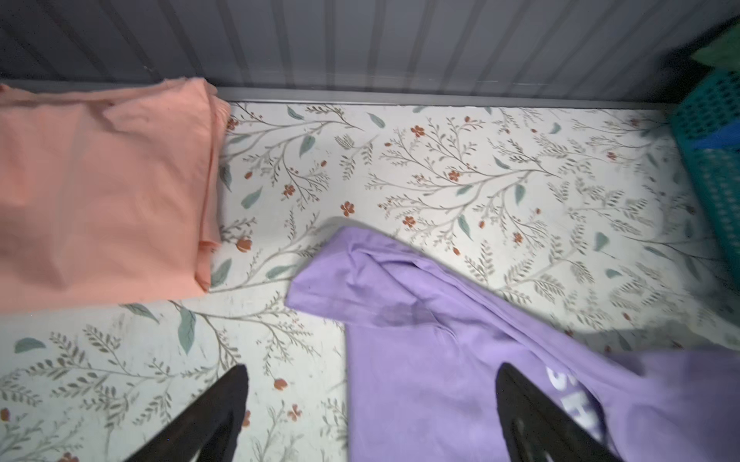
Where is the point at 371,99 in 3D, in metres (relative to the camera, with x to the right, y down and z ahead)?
(0.002, -0.174, 0.365)

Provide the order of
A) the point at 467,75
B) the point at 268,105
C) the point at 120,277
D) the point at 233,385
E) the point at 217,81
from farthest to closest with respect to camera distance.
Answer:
the point at 467,75, the point at 217,81, the point at 268,105, the point at 120,277, the point at 233,385

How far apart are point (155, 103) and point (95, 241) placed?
0.143m

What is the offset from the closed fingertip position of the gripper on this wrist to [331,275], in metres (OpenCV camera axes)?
(-0.039, -0.009, 0.173)

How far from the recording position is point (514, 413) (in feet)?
0.269

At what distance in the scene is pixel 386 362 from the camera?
257 mm

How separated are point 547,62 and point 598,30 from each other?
58 mm

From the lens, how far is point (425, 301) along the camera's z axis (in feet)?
0.927

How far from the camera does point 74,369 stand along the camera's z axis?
221mm

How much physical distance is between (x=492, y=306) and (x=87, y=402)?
0.378 metres

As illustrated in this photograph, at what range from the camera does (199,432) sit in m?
0.068

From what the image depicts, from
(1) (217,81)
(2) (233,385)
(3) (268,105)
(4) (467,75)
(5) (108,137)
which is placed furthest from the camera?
(4) (467,75)

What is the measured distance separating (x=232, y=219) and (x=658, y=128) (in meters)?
0.648

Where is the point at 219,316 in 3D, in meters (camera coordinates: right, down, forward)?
(-0.145, 0.076, 0.249)

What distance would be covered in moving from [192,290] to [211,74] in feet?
0.897

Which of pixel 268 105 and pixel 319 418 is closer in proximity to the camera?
pixel 319 418

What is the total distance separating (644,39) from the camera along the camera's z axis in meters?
0.354

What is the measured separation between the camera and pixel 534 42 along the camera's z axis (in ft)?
1.130

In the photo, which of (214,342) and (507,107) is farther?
(507,107)

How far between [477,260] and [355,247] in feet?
0.472

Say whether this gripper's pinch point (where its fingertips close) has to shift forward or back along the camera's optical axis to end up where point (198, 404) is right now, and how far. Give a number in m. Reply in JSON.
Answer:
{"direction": "back", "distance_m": 0.021}

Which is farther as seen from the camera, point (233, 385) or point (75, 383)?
point (75, 383)

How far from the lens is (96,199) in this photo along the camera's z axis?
0.226 m

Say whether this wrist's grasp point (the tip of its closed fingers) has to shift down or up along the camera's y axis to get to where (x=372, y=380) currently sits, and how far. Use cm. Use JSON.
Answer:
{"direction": "down", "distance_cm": 8.3}

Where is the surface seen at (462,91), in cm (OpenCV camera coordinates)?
(14.5, -20.6, 40.8)

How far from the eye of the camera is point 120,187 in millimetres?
232

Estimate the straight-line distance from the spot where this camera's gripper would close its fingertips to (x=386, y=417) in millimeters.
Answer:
185
